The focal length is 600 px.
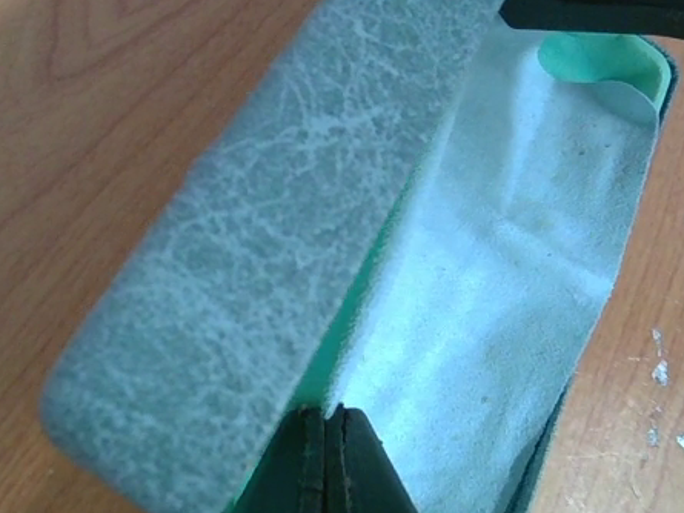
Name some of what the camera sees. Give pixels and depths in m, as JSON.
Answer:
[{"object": "case", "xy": [245, 257], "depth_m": 0.049}, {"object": "desk", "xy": [60, 11], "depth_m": 0.140}, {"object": "cloth", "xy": [504, 303], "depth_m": 0.143}]

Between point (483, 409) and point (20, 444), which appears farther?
point (483, 409)

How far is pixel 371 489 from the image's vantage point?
0.07 metres

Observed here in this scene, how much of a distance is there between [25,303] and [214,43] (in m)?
0.08

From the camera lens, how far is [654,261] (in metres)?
0.17

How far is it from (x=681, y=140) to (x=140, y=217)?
0.16 meters

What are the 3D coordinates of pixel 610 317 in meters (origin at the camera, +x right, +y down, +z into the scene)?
(0.070, 0.016, 0.160)

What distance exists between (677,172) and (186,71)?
0.14 meters

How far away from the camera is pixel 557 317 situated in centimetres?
14.5

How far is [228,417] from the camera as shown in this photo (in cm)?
4.6

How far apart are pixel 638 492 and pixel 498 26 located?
4.83 inches

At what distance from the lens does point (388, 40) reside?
2.34 inches

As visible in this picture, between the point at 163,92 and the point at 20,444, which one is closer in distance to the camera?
the point at 20,444

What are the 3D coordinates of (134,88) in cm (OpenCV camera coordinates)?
(-5.0, -4.0, 13.9)

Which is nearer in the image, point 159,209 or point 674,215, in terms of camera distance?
point 159,209

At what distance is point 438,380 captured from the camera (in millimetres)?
134

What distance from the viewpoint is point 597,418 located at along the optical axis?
150 millimetres

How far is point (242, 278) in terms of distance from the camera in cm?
4.9
